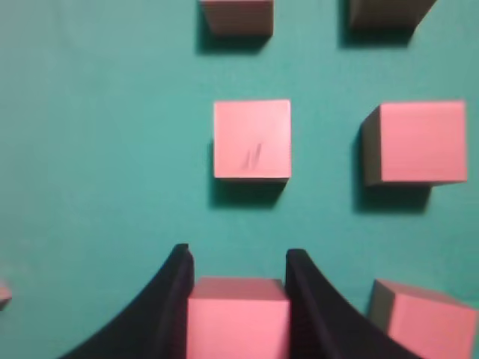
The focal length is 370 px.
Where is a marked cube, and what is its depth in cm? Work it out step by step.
Pixel: (251, 140)
Endpoints: (252, 100), (252, 180)
Apparent span = 180 − 100 = 80 px
Physical span ≈ 3.2 cm
Distance = focal length × physical span / apparent span = 370 × 3.2 / 80 = 14.8 cm
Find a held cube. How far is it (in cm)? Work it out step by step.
Pixel: (237, 318)
Endpoints: (188, 317), (289, 317)
Apparent span = 289 − 188 = 101 px
Physical span ≈ 2.8 cm
Distance = focal length × physical span / apparent span = 370 × 2.8 / 101 = 10.3 cm
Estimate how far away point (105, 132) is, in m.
0.19
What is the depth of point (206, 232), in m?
0.18
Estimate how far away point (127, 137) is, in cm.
18.7
